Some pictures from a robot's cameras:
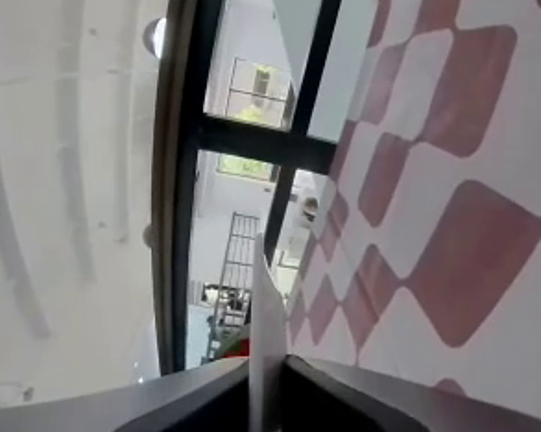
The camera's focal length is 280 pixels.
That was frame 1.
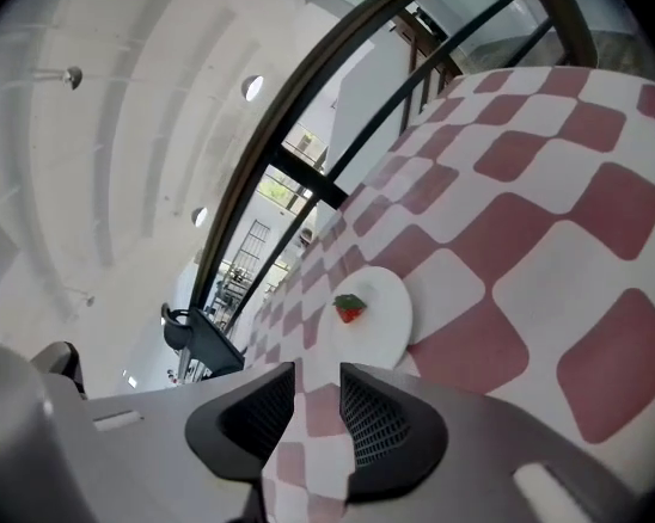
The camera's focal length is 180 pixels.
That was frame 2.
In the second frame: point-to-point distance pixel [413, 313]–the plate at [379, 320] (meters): 0.044
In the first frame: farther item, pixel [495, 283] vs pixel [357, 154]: pixel [357, 154]
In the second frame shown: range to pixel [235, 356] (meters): 0.616
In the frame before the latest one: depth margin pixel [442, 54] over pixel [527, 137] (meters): 0.069
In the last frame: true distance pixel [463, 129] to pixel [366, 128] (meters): 0.289
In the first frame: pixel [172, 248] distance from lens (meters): 0.551
